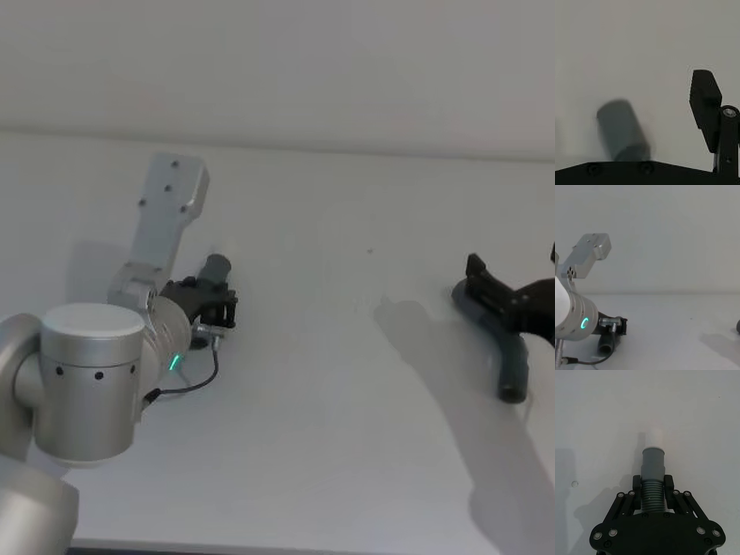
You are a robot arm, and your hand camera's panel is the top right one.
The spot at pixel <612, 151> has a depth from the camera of 25.7 cm.
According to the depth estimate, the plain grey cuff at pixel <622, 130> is 26.4 cm from the camera.
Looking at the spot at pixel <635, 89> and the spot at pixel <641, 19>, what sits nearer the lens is the spot at pixel <635, 89>.
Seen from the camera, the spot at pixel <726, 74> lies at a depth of 31.7 cm.
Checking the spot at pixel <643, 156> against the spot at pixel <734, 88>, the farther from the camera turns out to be the spot at pixel <734, 88>.
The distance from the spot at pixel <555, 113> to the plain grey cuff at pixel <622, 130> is 5.9 cm.
